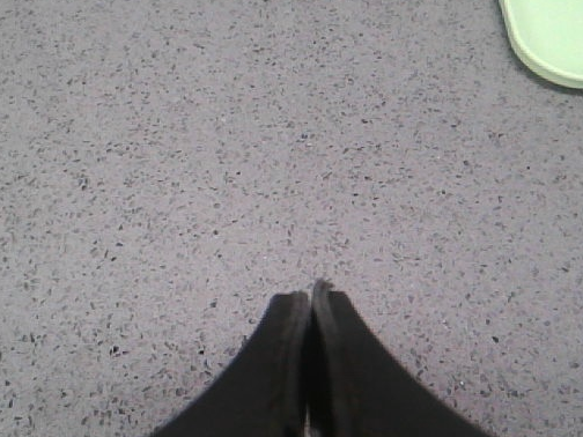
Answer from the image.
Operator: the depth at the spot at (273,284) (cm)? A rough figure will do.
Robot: 23 centimetres
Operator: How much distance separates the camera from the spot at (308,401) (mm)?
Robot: 102 millimetres
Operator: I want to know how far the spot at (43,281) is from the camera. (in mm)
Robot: 236 millimetres
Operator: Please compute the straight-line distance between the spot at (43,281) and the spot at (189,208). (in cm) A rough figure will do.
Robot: 6 centimetres
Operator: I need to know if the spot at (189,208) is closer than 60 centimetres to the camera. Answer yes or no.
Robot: yes
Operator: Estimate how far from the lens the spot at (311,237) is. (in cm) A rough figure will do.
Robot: 25 centimetres
